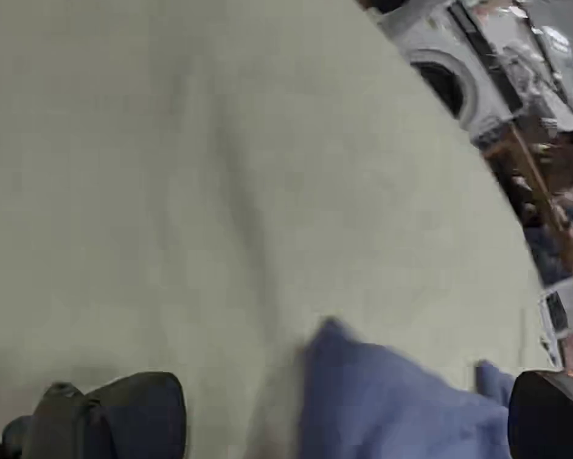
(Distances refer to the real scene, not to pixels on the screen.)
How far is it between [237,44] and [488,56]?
4.264 ft

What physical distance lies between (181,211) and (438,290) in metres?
0.248

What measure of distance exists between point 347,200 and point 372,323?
0.091m

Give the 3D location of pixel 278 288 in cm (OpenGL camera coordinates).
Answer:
(-0.4, -2.9, -16.9)

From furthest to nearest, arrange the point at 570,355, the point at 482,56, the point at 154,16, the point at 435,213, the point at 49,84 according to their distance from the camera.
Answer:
the point at 570,355 → the point at 482,56 → the point at 435,213 → the point at 154,16 → the point at 49,84

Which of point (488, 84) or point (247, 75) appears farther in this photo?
point (488, 84)

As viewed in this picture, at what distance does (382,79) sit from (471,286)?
33.2cm

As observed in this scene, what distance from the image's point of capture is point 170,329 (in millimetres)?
123

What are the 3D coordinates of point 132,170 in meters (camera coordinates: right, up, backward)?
(-0.066, 0.024, -0.139)

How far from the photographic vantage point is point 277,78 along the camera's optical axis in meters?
0.251

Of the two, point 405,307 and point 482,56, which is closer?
point 405,307

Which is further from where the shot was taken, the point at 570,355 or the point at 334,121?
the point at 570,355

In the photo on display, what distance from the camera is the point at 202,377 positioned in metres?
0.123

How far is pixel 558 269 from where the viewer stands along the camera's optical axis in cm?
126.1

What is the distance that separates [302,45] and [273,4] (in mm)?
59

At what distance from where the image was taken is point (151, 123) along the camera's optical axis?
154 mm

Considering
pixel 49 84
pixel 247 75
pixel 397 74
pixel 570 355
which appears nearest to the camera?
pixel 49 84

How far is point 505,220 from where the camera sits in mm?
806

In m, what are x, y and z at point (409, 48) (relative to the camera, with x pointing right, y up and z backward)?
(0.461, 0.709, -1.166)

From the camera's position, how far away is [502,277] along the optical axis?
506mm

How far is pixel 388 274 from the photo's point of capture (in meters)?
0.245

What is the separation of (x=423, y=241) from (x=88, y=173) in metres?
0.287

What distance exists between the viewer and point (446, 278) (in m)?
0.322
